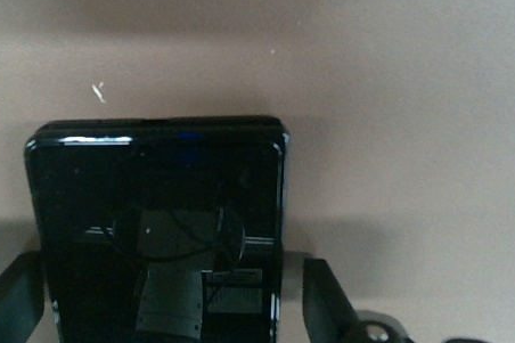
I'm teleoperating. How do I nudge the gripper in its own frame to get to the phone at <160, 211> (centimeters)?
Estimate: 0.3 centimeters left, 3.5 centimeters up and 3.7 centimeters back.
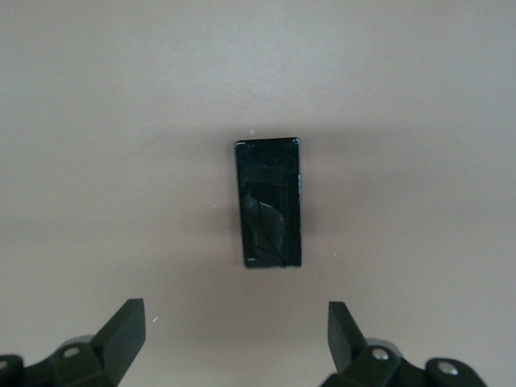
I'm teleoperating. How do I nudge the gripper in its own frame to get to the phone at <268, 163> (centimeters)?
Estimate: 2.2 centimeters right, 7.3 centimeters up and 19.9 centimeters forward.
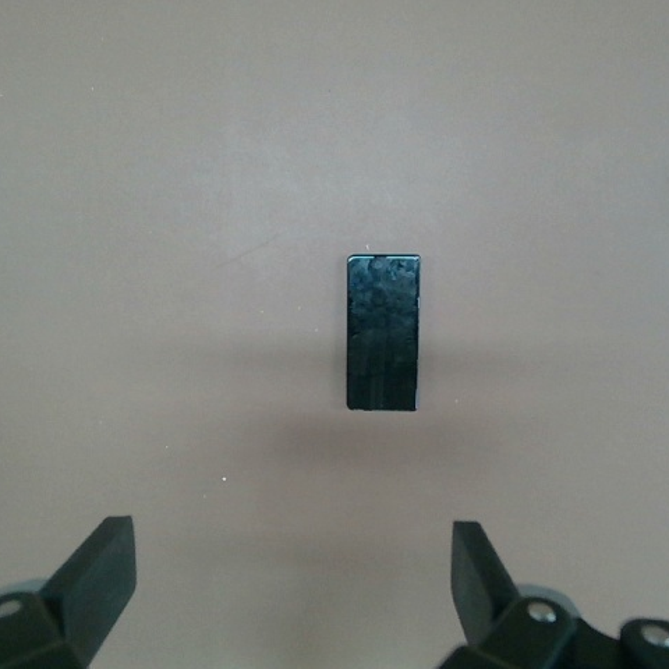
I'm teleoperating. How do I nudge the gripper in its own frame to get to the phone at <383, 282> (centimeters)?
Estimate: 6.4 centimeters right, 7.0 centimeters up and 38.1 centimeters forward.
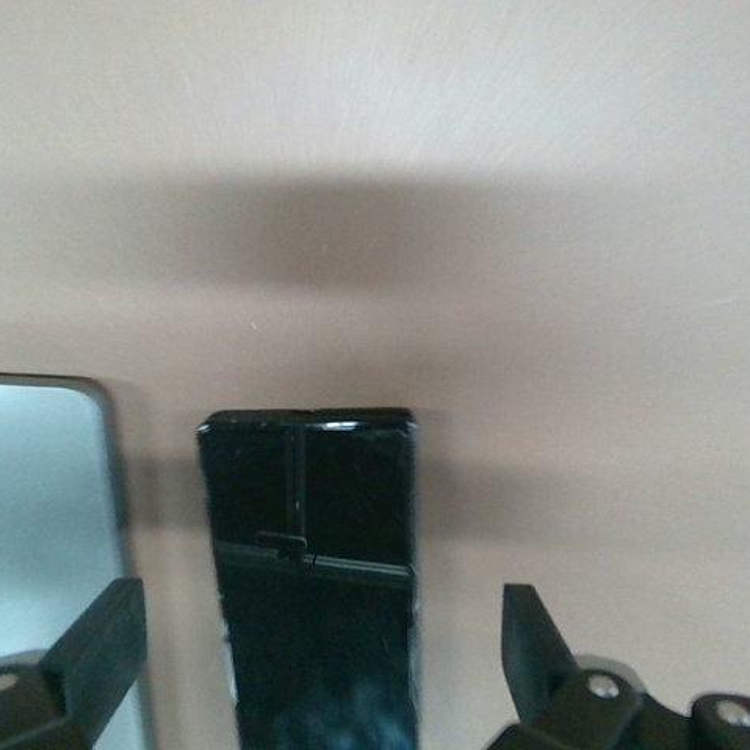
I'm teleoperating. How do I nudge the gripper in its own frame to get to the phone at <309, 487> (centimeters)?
Estimate: 0.8 centimeters left, 2.2 centimeters up and 2.8 centimeters forward.
